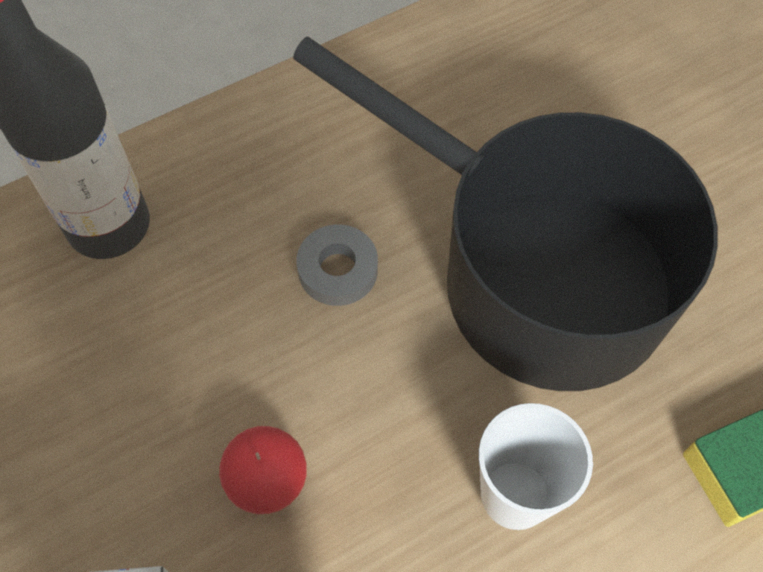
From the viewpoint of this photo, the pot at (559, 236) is 82.0 cm away.
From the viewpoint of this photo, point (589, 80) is 90.4 cm away.
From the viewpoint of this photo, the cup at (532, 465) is 71.9 cm away.
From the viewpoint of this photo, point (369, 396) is 75.5 cm away.
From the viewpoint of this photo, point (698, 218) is 72.5 cm away.
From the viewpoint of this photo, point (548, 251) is 81.3 cm away.
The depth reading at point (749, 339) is 77.9 cm.
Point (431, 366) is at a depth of 76.7 cm.
